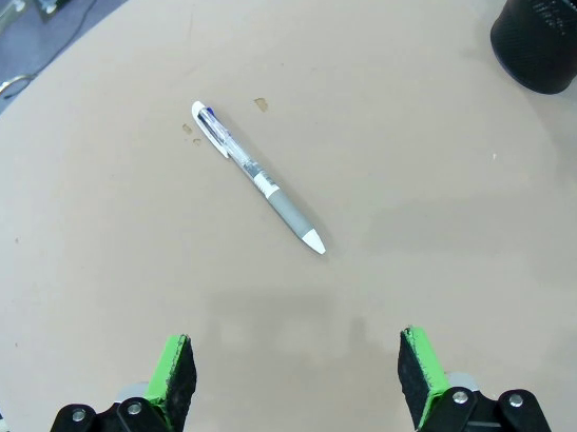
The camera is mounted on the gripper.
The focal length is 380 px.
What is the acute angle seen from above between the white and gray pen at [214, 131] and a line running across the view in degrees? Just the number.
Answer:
50
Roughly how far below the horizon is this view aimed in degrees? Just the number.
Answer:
77
